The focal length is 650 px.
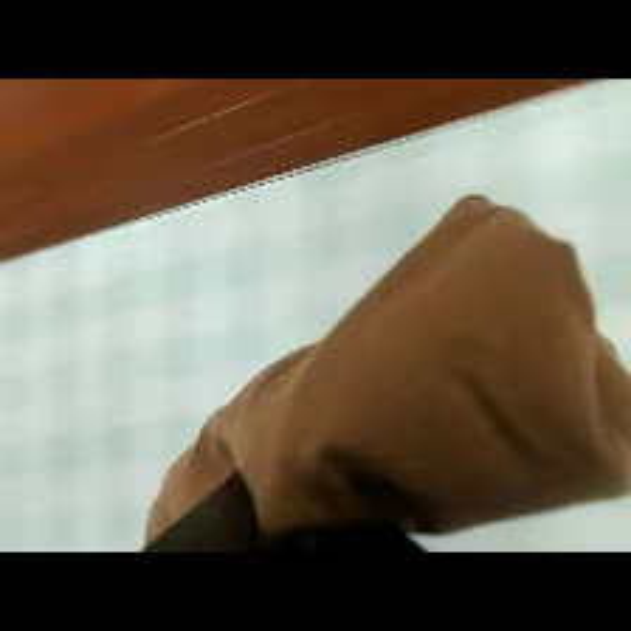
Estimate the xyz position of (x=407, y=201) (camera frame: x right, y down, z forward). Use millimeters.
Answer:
(114, -128, 553)

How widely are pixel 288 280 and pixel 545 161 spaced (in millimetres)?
233

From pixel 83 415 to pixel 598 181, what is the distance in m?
0.534

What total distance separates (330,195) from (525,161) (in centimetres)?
16.6

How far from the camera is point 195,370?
0.637 metres

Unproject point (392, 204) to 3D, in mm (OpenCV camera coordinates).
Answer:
(103, -127, 559)

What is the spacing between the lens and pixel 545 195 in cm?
50.2

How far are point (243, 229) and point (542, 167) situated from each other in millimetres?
270

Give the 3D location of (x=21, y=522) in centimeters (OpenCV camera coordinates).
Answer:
(-28.1, 19.1, 71.8)

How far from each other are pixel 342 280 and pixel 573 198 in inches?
7.57

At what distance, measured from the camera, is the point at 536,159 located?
50.8 centimetres

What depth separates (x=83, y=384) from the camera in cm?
70.4

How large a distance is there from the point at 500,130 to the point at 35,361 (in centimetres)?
54.2

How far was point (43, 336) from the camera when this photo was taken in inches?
29.18

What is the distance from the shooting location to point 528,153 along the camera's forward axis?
20.12 inches

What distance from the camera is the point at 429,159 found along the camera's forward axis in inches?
21.62

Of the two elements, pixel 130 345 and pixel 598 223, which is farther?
pixel 130 345

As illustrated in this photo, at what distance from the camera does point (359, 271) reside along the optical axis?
0.565m

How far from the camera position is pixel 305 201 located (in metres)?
0.600

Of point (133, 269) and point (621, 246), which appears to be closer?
point (621, 246)

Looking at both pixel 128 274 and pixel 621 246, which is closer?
pixel 621 246
